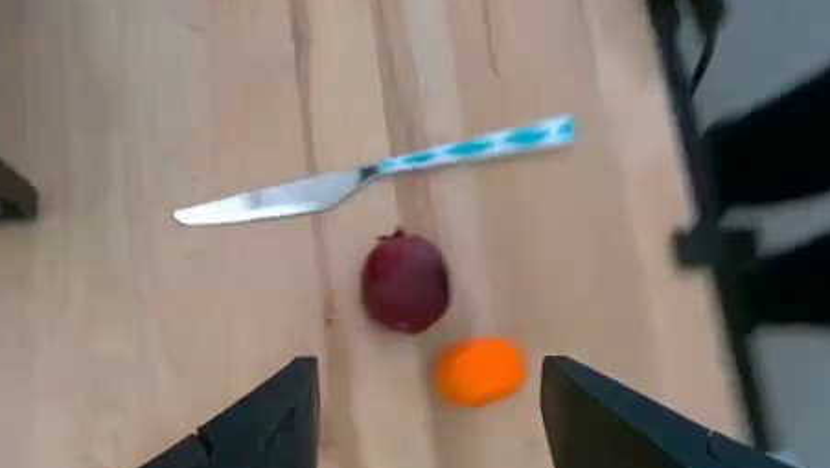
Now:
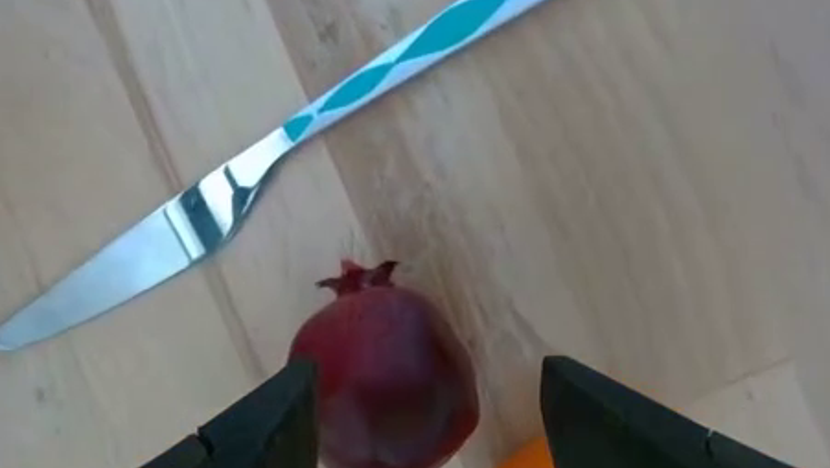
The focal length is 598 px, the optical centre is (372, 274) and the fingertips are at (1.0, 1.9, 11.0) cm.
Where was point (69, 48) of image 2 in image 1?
[278, 88]
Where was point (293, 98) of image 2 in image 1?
[384, 152]
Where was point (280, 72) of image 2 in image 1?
[381, 138]
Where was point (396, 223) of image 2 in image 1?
[418, 227]
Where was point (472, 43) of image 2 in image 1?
[475, 159]
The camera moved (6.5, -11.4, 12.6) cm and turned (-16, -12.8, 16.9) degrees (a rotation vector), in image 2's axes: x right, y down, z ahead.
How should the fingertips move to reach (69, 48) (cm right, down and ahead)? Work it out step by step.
In image 1: (278, 88)
Lens distortion: small
Corrected for the turn = (278, 88) rotated by (16, 12.8, -16.9) degrees = (326, -88)
Parallax in x = 326 − 69 = 257 px
Pixels from centre = 326 − 372 = -46 px
Depth = (focal length × move right − pixels from centre × move ahead) ÷ parallax = (598 × 6.5 − (-46) × 12.6) ÷ 257 = (3887 − (-579.6)) ÷ 257 = 4466.6 ÷ 257 = 17.4 cm
Right of the camera = (x − centre x) × depth ÷ focal length = (69 − 372) × 17.4 ÷ 598 = -8.8 cm
Down from the camera = (y − centre y) × depth ÷ focal length = (48 − 274) × 17.4 ÷ 598 = -6.6 cm
From the fingertips = (right, down, depth) − fingertips = (-8.8, -6.6, 17.4) − (1.0, 1.9, 11.0) = (-9.8, -8.5, 6.4) cm
Between the fingers? no
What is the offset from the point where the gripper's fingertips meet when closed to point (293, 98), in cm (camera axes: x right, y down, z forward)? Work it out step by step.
In image 1: (384, 152)
Lens distortion: small
Corrected for the turn = (384, 152) rotated by (16, 12.8, -16.9) degrees = (460, -60)
Parallax in x = 460 − 293 = 167 px
Pixels from centre = 460 − 372 = 88 px
Depth = (focal length × move right − pixels from centre × move ahead) ÷ parallax = (598 × 6.5 − 88 × 12.6) ÷ 167 = (3887 − 1108.8) ÷ 167 = 2778.2 ÷ 167 = 16.6 cm
Right of the camera = (x − centre x) × depth ÷ focal length = (293 − 372) × 16.6 ÷ 598 = -2.2 cm
Down from the camera = (y − centre y) × depth ÷ focal length = (98 − 274) × 16.6 ÷ 598 = -4.9 cm
From the fingertips = (right, down, depth) − fingertips = (-2.2, -4.9, 16.6) − (1.0, 1.9, 11.0) = (-3.2, -6.8, 5.6) cm
Between the fingers? no
